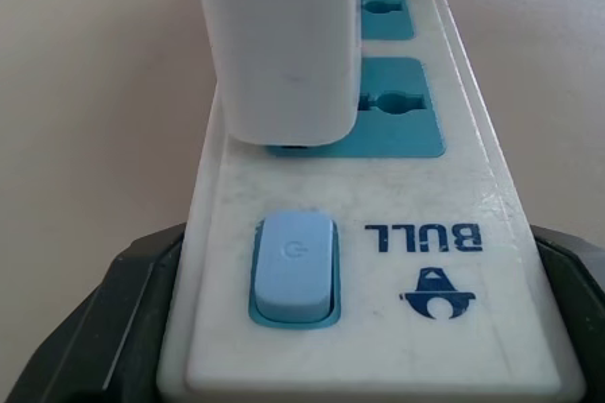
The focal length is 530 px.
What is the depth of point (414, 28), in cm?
12.8
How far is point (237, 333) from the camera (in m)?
0.07
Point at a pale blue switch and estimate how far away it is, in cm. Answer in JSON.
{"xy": [293, 282], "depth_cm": 7.3}
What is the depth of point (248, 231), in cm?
8.6
